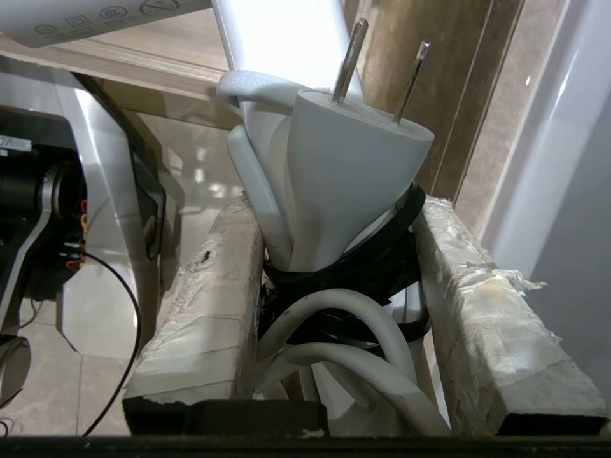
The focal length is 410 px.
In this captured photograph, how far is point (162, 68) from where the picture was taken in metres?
0.65

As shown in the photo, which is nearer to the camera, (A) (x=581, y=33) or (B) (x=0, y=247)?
(A) (x=581, y=33)

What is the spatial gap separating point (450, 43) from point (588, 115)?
8.06 inches

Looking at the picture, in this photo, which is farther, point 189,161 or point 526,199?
point 189,161

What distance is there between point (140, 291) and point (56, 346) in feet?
1.48

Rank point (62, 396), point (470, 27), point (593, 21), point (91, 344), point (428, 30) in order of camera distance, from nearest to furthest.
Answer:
point (593, 21) < point (470, 27) < point (428, 30) < point (91, 344) < point (62, 396)

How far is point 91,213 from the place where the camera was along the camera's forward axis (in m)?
0.72

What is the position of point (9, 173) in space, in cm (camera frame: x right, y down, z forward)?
(-54.0, -10.2, 73.5)

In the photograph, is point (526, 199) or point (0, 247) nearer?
point (526, 199)

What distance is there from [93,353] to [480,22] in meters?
0.87

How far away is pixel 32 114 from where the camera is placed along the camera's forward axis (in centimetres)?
66.8

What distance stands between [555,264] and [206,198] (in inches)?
29.30

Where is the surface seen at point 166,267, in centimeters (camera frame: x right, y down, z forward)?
(-34.2, 9.4, 99.8)

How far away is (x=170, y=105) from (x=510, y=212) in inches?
29.20

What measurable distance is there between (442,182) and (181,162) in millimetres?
650

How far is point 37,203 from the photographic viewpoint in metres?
0.76

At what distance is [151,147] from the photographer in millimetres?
888

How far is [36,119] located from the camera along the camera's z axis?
0.67 meters

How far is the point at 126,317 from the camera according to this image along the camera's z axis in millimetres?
796

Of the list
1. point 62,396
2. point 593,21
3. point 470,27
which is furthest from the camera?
point 62,396

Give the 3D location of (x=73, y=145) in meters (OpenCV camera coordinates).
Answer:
(-0.398, -0.143, 0.693)

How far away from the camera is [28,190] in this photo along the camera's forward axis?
0.74 meters

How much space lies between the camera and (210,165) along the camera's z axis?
3.108ft
